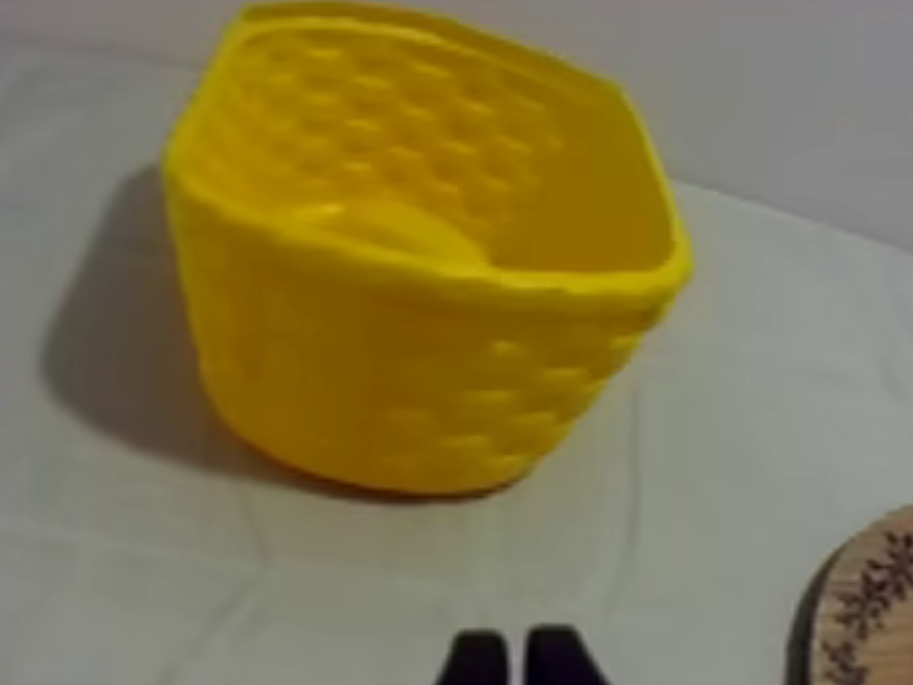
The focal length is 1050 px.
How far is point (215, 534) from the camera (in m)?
0.36
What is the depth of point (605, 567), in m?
0.41
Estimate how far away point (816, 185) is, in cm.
71.0
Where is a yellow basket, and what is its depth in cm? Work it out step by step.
Pixel: (410, 339)
Edge pixels: (163, 168), (637, 339)
Size in the image = sqrt((637 - 163)^2 + (339 - 168)^2) = 504 px
Actual size ≈ 17.1 cm
Distance = focal length * actual size / size in the image = 1050 * 17.1 / 504 = 35.6 cm
